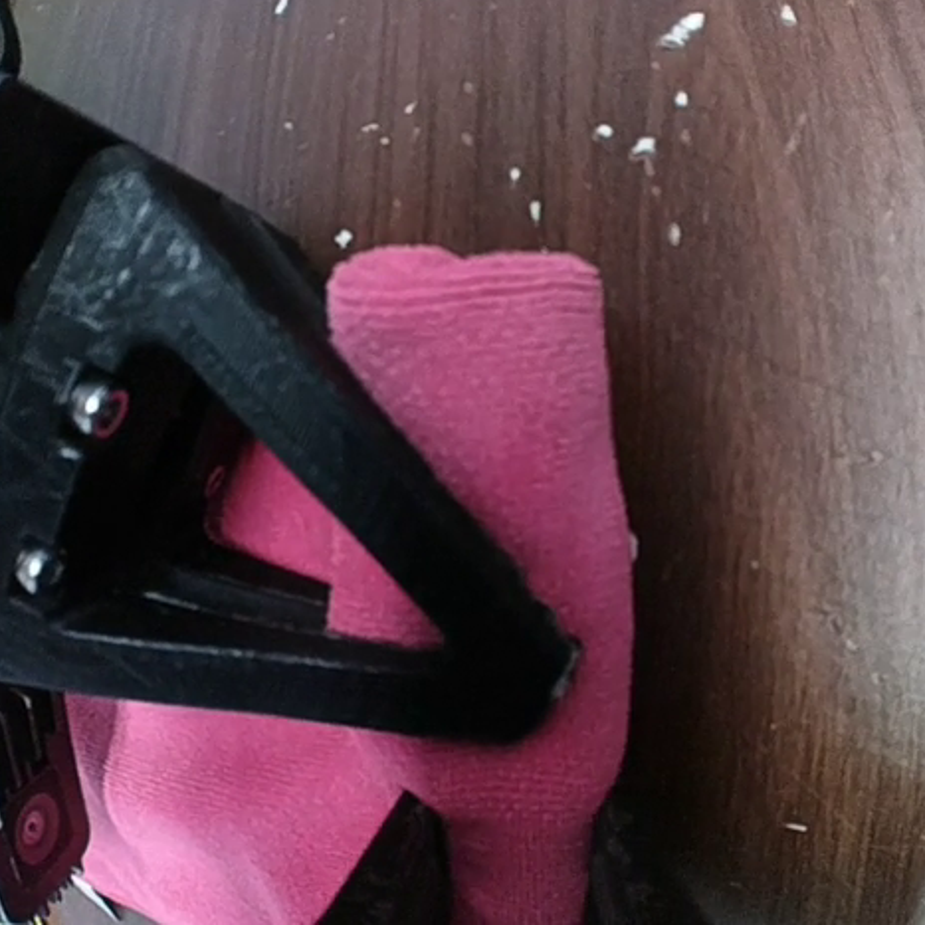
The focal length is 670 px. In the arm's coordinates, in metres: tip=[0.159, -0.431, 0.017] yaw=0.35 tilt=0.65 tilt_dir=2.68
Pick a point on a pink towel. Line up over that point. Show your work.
Pink towel: pixel (230, 817)
Going straight down, the gripper lands at: (517, 815)
Error right in the image ≈ -0.056 m
Error up in the image ≈ -0.014 m
Image right, in the arm's axes = (cos(yaw), sin(yaw)) = (cos(0.35), sin(0.35)) = (0.939, 0.343)
Image up, in the arm's axes = (-sin(yaw), cos(yaw)) = (-0.343, 0.939)
Move = error right × image right + error up × image up = -0.056 × (0.939, 0.343) + (-0.014) × (-0.343, 0.939) = (-0.048, -0.032) m
Goal = tip + move = (0.159, -0.431) + (-0.048, -0.032) = (0.111, -0.463) m
Distance to move = √((-0.048)² + (-0.032)²) = 0.058 m
Lined up before moving (within 0.02 m)? 0.058 ≥ 0.02, so no
